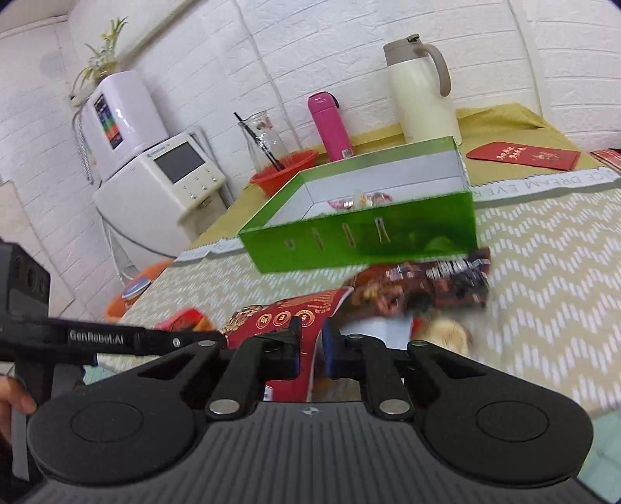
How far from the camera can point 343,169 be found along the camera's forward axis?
47.0 centimetres

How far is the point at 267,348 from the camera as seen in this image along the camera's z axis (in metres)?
0.097

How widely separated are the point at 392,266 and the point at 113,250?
43.17 inches

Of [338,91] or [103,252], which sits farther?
[103,252]

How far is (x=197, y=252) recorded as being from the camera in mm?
582

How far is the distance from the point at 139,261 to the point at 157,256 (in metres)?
0.128

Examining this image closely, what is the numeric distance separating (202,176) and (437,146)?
66.1 cm

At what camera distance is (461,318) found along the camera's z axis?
0.201 meters

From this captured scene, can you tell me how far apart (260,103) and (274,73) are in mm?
97

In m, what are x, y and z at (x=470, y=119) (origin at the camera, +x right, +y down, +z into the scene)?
(0.373, -0.310, 0.554)

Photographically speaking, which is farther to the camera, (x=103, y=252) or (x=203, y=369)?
(x=103, y=252)

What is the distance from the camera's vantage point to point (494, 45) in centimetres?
43.9

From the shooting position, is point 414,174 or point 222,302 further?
point 414,174

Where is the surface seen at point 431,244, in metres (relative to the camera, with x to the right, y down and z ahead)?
(0.116, -0.008, 0.265)

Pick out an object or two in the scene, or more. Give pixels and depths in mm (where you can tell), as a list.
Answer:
- white brick-pattern wall [349, 46]: 566 mm
- water dispenser [163, 182]

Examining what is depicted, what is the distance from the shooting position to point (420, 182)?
0.430 meters

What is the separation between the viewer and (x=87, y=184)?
0.864 m

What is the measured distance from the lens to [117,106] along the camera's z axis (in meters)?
0.609
